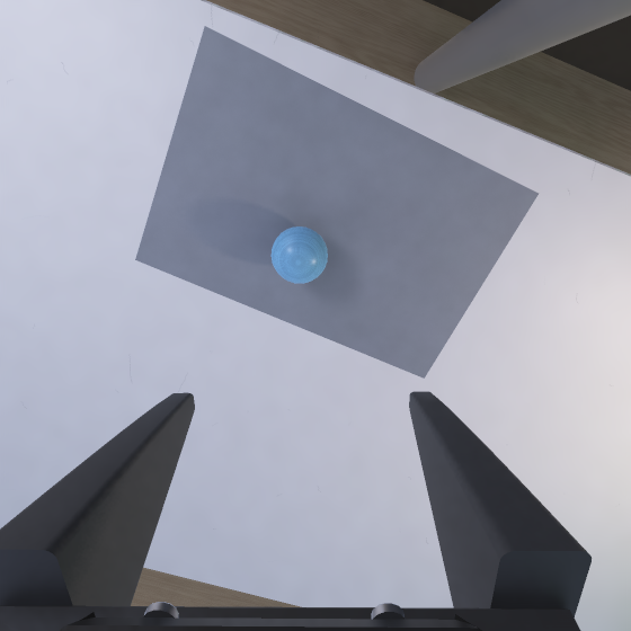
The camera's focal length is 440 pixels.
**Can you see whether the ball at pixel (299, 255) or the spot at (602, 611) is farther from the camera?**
the spot at (602, 611)

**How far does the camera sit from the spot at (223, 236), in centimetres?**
~46.1 cm

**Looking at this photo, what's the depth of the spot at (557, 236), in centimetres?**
~45.7 cm

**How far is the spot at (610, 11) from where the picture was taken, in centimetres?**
~43.1 cm

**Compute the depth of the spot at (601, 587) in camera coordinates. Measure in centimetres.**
~65.4 cm

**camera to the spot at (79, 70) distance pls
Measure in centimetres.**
~40.4 cm

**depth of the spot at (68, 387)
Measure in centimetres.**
~53.2 cm

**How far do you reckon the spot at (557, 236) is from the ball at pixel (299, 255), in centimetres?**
~27.4 cm

